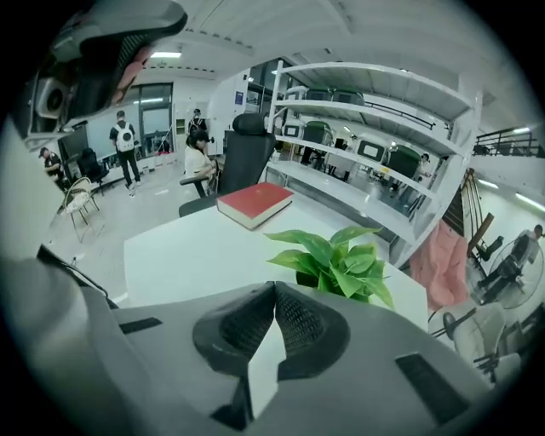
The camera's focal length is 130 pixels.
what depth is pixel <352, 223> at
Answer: Depth: 170 cm.
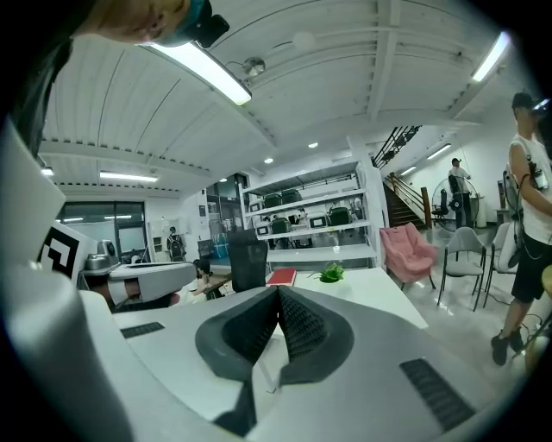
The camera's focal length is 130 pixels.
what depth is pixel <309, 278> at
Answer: Depth: 89 cm.
